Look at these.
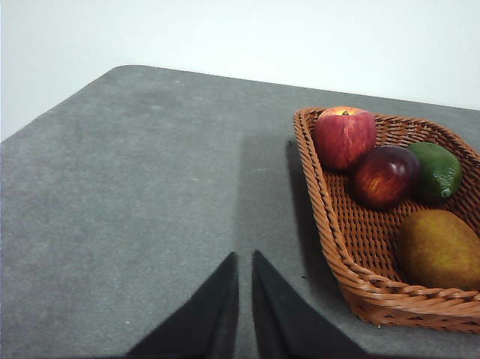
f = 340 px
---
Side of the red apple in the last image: right.
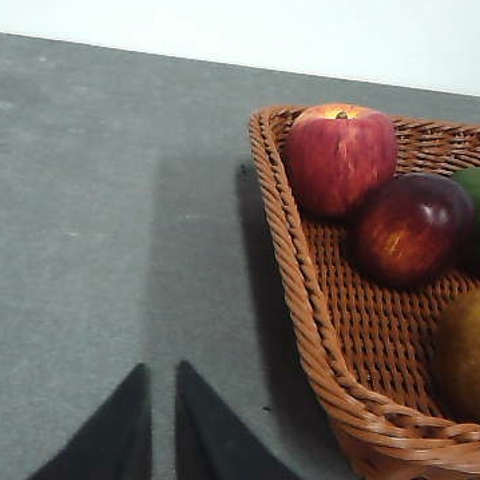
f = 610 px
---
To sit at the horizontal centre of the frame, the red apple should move left.
